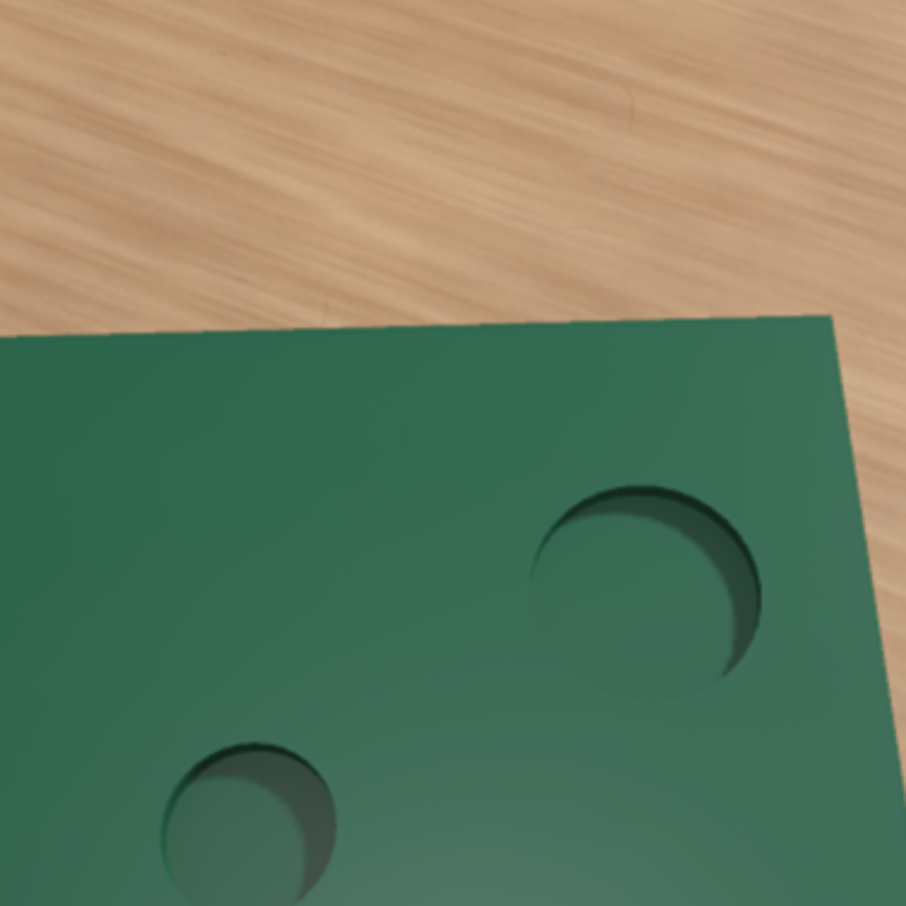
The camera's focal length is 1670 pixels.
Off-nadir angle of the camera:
27 degrees
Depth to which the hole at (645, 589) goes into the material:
0.2 inches
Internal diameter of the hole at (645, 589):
1.7 inches
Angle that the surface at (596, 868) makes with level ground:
0 degrees
